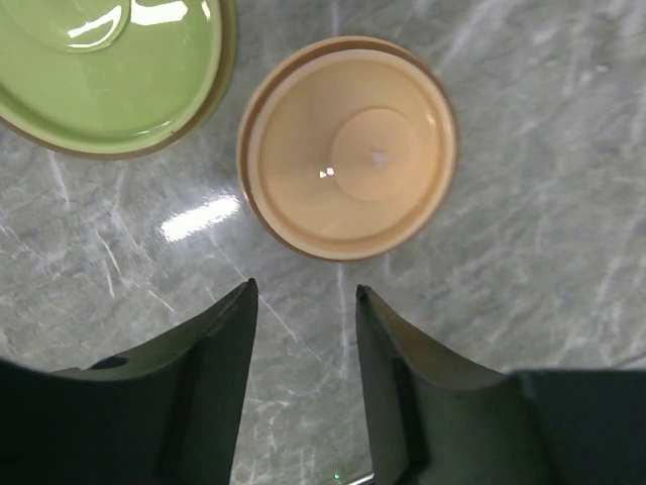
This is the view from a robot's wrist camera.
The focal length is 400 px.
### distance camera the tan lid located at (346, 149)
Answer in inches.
7.8 in.

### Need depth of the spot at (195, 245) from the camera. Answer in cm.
21.7 cm.

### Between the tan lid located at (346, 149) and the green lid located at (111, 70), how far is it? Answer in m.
0.109 m.

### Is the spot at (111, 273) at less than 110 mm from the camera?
No.

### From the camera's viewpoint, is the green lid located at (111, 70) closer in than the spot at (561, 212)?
Yes.

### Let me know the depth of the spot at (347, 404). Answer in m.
0.297 m.

